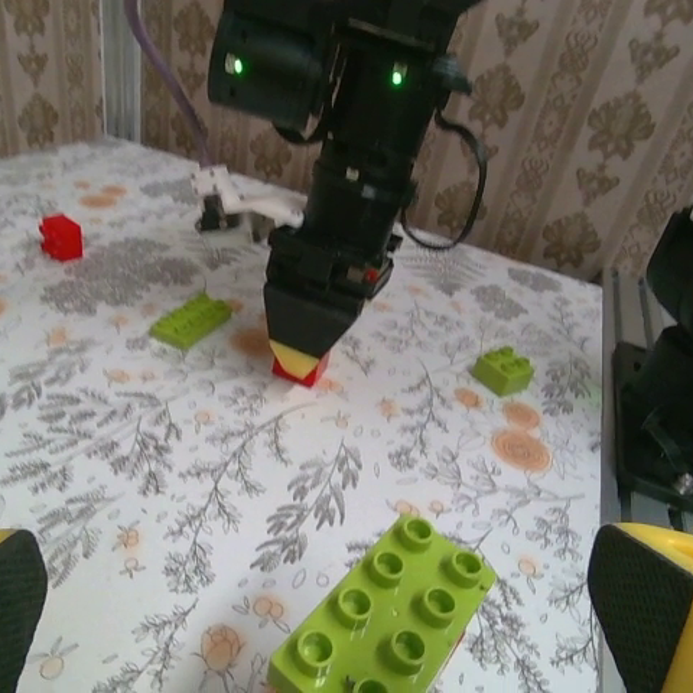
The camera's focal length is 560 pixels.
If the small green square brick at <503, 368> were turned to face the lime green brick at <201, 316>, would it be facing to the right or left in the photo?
Left.
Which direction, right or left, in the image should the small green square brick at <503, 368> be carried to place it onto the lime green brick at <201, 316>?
Left.
